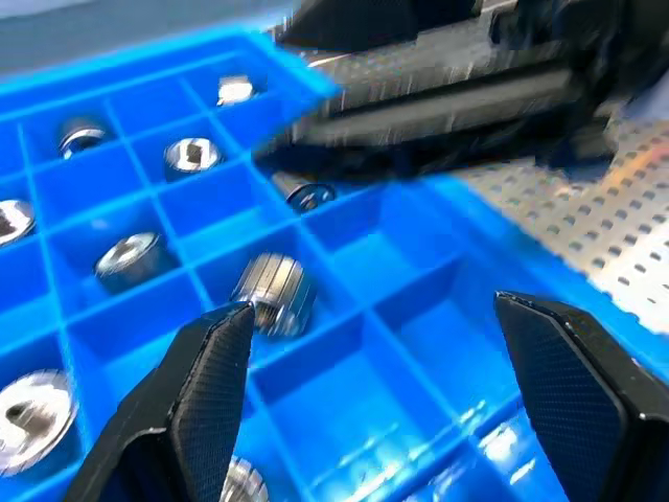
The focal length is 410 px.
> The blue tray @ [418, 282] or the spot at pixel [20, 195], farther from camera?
the spot at pixel [20, 195]
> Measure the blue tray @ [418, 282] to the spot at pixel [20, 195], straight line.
0.207 m
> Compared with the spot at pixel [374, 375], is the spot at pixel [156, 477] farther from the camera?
no
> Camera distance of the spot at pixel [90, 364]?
0.163 m
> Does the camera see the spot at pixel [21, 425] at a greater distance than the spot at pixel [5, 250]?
no
